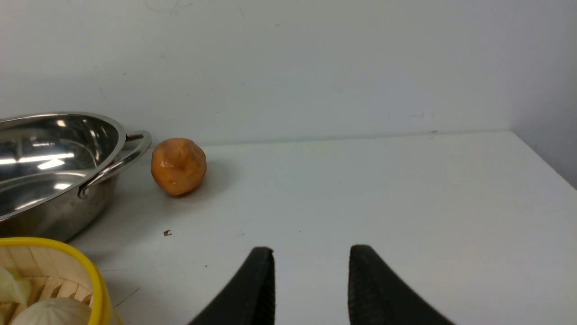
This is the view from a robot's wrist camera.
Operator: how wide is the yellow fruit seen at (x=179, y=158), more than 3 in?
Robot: No.
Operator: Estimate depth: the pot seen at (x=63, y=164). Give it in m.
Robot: About 0.54 m.
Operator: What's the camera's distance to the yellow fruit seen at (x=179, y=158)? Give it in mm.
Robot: About 456 mm.
